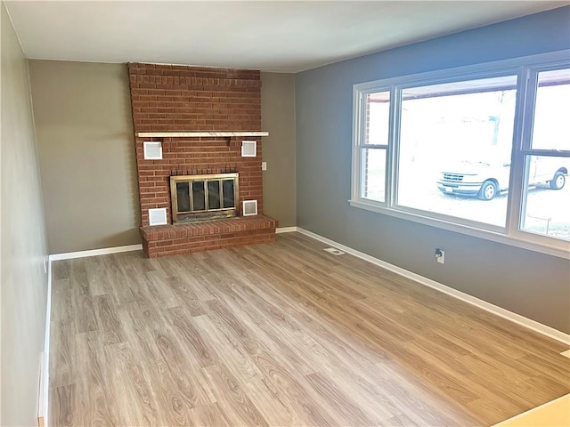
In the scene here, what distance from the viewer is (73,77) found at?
4.80 m

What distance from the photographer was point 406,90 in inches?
167

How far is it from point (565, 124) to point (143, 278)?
13.0ft

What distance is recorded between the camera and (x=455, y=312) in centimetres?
346

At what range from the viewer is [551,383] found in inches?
98.0

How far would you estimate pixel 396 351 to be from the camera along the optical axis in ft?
9.43

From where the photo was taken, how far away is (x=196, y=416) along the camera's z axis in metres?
2.24

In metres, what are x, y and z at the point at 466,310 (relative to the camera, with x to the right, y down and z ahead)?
(1.53, 0.82, 3.50)

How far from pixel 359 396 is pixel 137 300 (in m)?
2.27

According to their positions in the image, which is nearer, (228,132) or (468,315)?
(468,315)

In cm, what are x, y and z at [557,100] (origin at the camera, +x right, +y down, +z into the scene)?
(193, -81, 294)

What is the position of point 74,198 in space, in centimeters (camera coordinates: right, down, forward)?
(-254, -18, 500)

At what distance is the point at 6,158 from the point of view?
1846 mm

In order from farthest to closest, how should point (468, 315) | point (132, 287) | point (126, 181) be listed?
1. point (126, 181)
2. point (132, 287)
3. point (468, 315)

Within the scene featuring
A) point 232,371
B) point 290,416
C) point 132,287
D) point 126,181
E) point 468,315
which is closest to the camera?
point 290,416

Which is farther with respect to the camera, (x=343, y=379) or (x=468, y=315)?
(x=468, y=315)

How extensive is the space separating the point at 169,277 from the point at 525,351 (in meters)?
3.26

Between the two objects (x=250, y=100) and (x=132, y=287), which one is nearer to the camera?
(x=132, y=287)

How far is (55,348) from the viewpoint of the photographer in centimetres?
294

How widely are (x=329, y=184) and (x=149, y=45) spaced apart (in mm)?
2750

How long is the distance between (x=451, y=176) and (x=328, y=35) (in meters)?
1.71

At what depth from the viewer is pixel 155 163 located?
5293mm

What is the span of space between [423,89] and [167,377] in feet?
11.2
